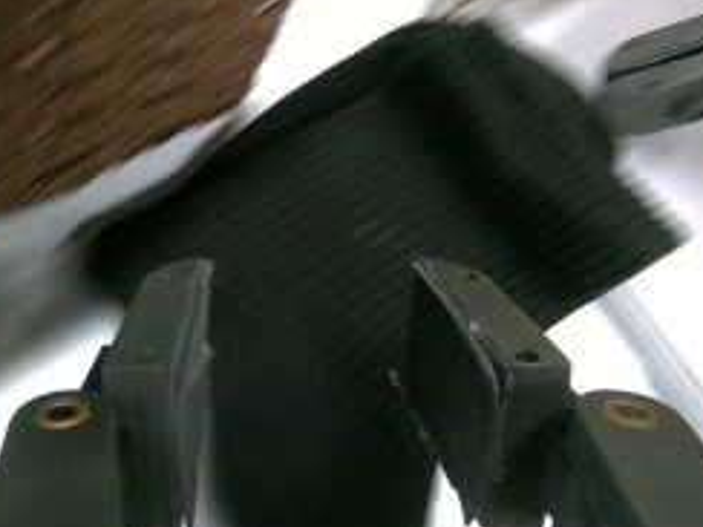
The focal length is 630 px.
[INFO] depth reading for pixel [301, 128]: 16.2 centimetres
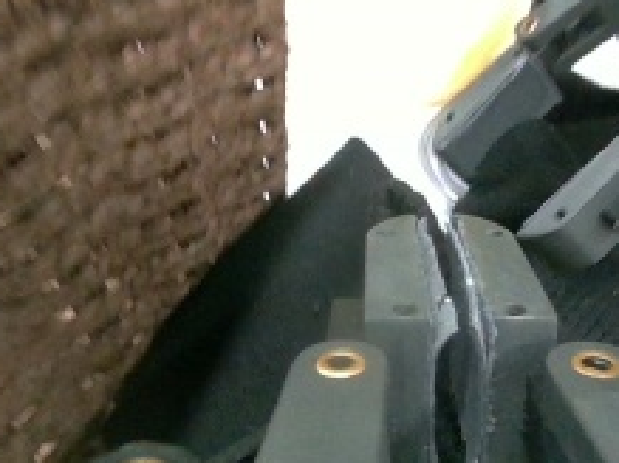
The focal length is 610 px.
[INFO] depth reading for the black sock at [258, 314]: 12.7 centimetres
